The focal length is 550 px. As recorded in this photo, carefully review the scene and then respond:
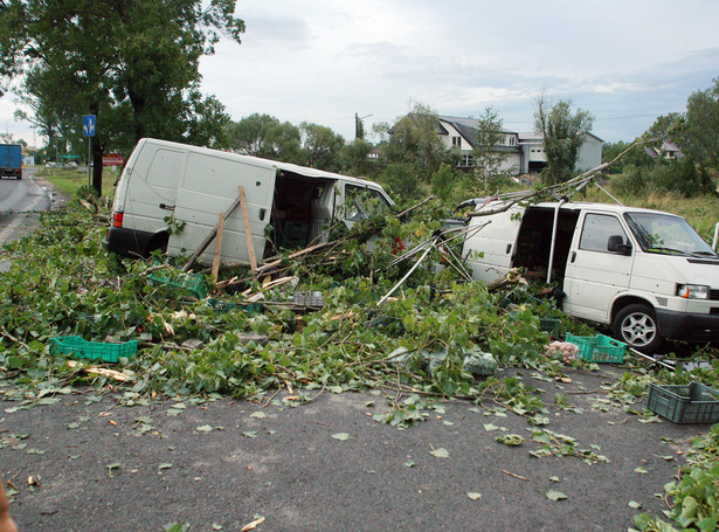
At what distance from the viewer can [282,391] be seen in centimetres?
529

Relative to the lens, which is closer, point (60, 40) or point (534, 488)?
point (534, 488)

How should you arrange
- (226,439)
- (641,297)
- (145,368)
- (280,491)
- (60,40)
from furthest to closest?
(60,40)
(641,297)
(145,368)
(226,439)
(280,491)

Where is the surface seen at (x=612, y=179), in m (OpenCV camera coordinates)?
(18.69, -6.40, 40.75)

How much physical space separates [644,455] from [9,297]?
269 inches

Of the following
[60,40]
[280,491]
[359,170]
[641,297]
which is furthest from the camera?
[359,170]

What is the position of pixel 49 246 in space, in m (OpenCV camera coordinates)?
(-6.63, -0.43, 11.78)

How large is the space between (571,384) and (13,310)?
6.14 meters

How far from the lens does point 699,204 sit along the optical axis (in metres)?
29.0

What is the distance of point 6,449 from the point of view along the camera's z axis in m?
3.86

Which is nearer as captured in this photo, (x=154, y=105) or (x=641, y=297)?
(x=641, y=297)

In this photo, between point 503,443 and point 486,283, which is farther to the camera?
point 486,283

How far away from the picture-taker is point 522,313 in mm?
6578

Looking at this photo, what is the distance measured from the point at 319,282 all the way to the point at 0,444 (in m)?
4.97

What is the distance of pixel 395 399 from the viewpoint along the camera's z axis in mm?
5172

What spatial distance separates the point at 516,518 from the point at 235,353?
313 centimetres

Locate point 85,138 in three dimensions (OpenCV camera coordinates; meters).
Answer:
(-10.73, -5.00, 21.59)

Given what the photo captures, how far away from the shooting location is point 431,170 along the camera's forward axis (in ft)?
144

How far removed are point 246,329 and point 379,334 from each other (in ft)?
5.28

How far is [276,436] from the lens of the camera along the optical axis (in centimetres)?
431

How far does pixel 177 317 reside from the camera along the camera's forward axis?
6.34 metres

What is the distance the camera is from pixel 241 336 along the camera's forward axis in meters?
6.28

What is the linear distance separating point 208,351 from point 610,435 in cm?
376
